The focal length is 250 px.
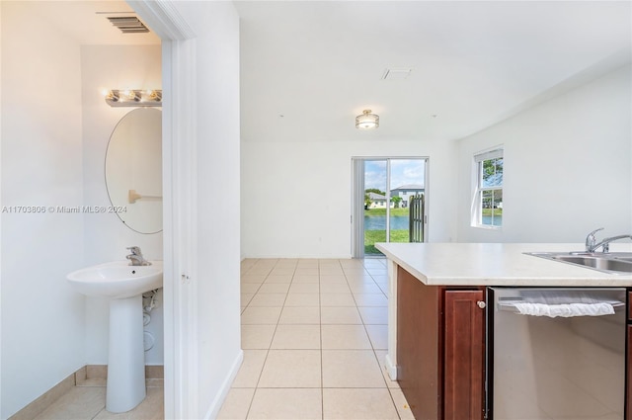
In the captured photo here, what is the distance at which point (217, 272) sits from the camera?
4.76 ft

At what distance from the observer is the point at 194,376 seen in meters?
1.17

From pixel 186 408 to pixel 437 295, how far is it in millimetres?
1251

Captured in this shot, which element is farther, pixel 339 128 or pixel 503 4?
pixel 339 128

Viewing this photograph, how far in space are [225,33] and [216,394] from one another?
2166mm

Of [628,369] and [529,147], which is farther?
[529,147]

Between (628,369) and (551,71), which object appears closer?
(628,369)

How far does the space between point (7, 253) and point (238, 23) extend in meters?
1.96

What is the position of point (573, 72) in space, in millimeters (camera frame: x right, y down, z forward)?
(2658, -1418, 2543)

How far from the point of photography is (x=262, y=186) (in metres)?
5.35

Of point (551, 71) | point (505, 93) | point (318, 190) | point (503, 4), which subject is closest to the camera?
point (503, 4)

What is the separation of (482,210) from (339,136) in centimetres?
317

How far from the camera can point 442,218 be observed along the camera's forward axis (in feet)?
17.9

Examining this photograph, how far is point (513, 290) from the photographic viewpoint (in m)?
1.00

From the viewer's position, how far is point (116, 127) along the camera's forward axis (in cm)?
162

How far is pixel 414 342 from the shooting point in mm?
1324

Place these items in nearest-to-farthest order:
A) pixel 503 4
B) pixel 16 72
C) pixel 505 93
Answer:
1. pixel 16 72
2. pixel 503 4
3. pixel 505 93

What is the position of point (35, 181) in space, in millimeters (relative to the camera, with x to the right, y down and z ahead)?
(-1587, -162, 1390)

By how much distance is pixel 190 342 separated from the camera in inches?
45.5

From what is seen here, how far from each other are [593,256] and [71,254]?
329cm

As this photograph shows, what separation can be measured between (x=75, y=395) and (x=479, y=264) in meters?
2.49

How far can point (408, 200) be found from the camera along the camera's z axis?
5.59 meters

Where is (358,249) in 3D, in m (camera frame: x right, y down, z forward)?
(0.94, 0.86, 5.38)
